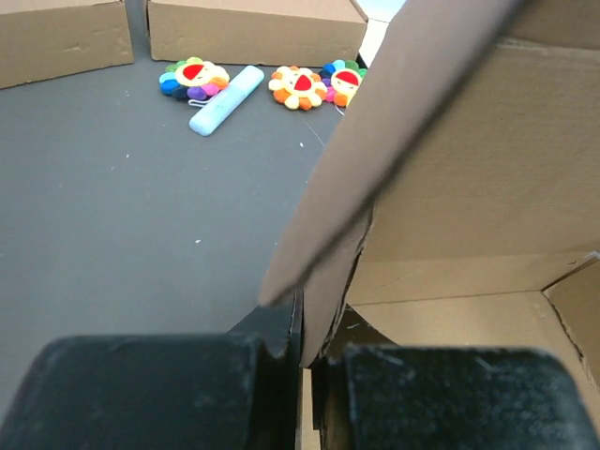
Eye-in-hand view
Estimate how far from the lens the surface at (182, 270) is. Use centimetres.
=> 27.4 centimetres or so.
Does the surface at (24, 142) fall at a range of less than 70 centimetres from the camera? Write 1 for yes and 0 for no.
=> 1
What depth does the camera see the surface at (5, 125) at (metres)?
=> Maybe 0.305 metres.
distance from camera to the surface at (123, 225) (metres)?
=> That's 0.282 metres.
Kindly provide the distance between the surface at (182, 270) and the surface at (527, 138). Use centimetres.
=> 23.2 centimetres or so.
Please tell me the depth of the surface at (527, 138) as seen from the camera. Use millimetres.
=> It's 152 millimetres away.
